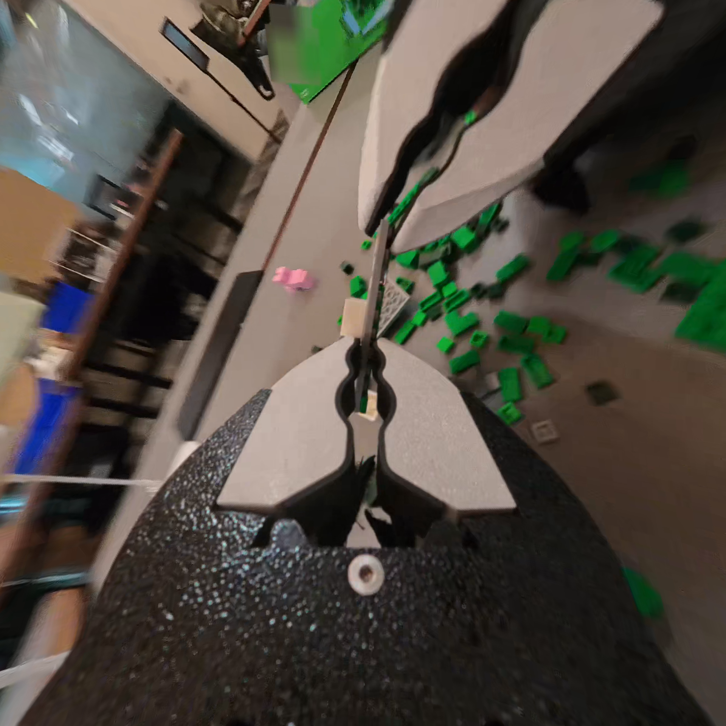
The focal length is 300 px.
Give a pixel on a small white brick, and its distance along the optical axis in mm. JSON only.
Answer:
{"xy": [351, 322], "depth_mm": 131}

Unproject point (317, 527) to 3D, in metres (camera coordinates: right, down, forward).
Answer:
(-0.011, 0.040, 0.073)

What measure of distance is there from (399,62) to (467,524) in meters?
0.137

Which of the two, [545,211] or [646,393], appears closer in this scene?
[646,393]

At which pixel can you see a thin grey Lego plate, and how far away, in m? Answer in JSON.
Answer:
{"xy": [375, 283], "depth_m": 0.123}

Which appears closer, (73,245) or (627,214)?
(627,214)

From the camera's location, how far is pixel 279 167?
521 millimetres

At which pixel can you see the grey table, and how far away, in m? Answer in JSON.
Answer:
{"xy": [589, 452], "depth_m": 0.118}

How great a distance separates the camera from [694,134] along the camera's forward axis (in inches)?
5.15

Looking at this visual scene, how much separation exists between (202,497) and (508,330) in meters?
0.149

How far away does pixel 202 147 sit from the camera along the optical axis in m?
3.313

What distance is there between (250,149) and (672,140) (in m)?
4.448

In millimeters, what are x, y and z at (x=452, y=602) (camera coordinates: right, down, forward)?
(14, 37, 47)

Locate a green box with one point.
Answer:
(326, 47)

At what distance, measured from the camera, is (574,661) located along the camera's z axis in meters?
0.041

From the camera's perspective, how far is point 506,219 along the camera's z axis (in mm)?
176

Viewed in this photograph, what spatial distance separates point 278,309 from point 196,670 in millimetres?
327

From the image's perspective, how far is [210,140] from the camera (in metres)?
3.360

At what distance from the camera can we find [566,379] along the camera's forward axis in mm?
131

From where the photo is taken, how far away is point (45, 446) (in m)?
1.284

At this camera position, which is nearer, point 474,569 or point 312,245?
point 474,569
